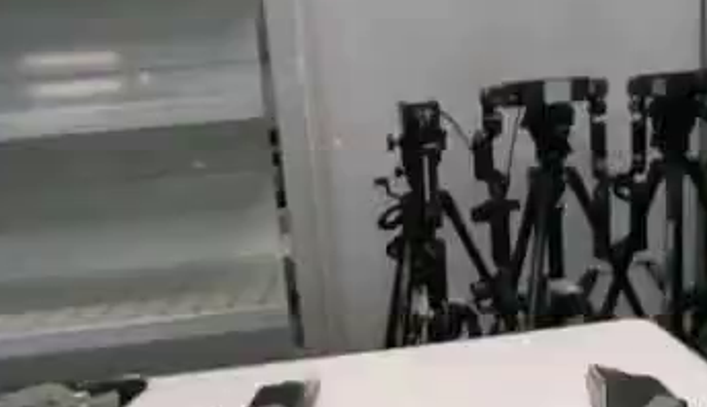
Q1. The point at x=420, y=167 and the point at x=15, y=42: which one is nearer to the camera?
A1. The point at x=420, y=167.

Q2. Say the depth of the point at x=360, y=198. A rough figure will do.
A2. Around 1.7 m.

Q3. how about the point at x=650, y=286, is it farther than 3 m from the camera
Yes or no?
A3. No.

Q4. depth from camera for the point at x=650, y=297
A rough figure will do.
A4. Around 1.6 m.

Q5. Does the point at x=257, y=247 fall at a range of less than 4 m from the camera? Yes or no?
A5. Yes.

